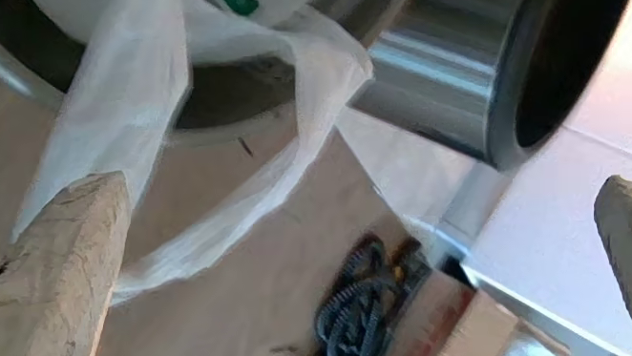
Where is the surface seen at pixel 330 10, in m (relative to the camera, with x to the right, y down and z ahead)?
(0.005, -0.059, 0.226)

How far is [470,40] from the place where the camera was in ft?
1.11

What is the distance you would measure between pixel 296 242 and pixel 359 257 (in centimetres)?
22.4

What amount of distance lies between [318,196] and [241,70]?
711 mm

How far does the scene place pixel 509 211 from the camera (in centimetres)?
125.9

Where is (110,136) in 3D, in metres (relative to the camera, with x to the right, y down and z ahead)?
(-0.043, -0.008, 0.129)

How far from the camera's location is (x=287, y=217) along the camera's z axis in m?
0.86

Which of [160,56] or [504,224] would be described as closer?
[160,56]

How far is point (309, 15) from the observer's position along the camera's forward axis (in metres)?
0.21

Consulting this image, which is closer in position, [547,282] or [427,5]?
[427,5]

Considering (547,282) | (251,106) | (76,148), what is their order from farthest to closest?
(547,282) → (251,106) → (76,148)

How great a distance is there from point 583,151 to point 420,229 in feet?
1.16

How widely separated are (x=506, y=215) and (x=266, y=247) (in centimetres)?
61.2

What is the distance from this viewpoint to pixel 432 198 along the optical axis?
1.26 meters

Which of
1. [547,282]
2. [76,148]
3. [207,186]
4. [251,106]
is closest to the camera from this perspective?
[76,148]

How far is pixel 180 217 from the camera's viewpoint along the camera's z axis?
0.67 metres

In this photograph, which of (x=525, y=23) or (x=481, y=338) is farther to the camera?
(x=481, y=338)

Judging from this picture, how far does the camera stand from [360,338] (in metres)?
1.16

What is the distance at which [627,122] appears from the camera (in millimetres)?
1193

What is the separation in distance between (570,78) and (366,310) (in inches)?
30.36

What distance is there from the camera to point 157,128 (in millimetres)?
136

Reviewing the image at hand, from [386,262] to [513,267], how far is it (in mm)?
254

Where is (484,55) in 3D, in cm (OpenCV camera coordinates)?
(9.0, -6.5, 33.6)
